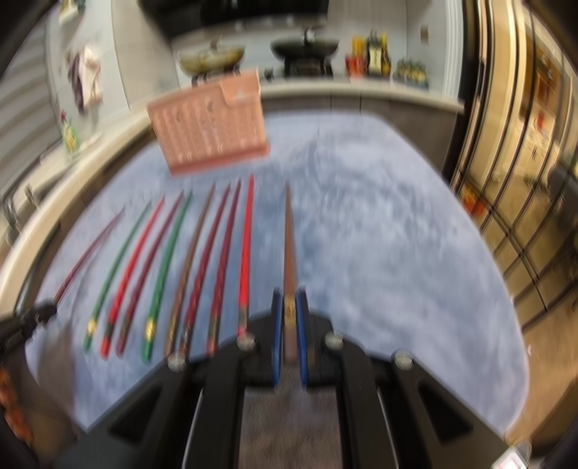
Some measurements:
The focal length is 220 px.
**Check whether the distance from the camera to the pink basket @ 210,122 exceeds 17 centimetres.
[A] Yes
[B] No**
[A]

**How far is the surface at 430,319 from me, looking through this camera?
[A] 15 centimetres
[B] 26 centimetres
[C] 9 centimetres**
[A]

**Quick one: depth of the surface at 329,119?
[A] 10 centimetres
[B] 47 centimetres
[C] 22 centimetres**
[B]

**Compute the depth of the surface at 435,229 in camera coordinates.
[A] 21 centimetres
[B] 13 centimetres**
[A]

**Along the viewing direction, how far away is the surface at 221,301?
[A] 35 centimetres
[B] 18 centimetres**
[B]

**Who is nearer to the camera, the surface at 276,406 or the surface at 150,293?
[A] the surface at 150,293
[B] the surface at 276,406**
[B]

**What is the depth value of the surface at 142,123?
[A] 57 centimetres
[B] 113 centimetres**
[A]

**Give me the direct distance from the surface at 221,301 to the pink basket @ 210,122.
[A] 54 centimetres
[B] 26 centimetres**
[B]

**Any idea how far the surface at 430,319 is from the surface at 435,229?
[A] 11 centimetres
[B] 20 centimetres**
[A]

